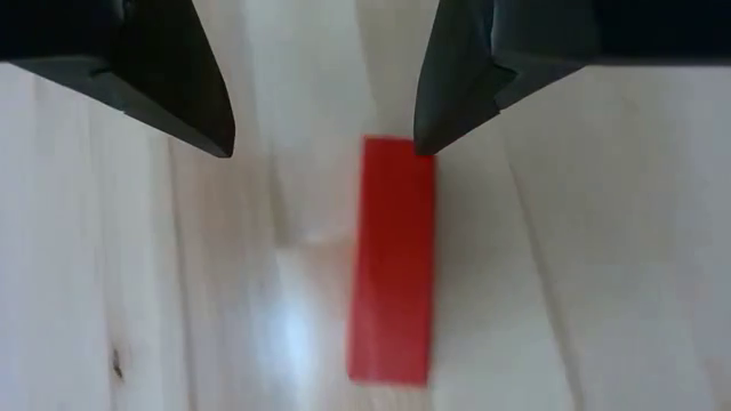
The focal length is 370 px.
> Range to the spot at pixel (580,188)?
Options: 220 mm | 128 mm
128 mm
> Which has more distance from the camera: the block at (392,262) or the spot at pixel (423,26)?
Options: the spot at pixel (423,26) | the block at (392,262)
the spot at pixel (423,26)
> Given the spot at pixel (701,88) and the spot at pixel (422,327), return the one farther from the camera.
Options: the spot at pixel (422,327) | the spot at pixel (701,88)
the spot at pixel (701,88)
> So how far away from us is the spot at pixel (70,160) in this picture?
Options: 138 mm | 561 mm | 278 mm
138 mm
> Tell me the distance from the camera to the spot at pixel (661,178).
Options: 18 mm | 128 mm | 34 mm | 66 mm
128 mm
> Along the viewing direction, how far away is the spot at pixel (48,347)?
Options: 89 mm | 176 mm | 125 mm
125 mm
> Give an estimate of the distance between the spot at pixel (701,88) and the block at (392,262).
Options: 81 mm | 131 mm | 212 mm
131 mm
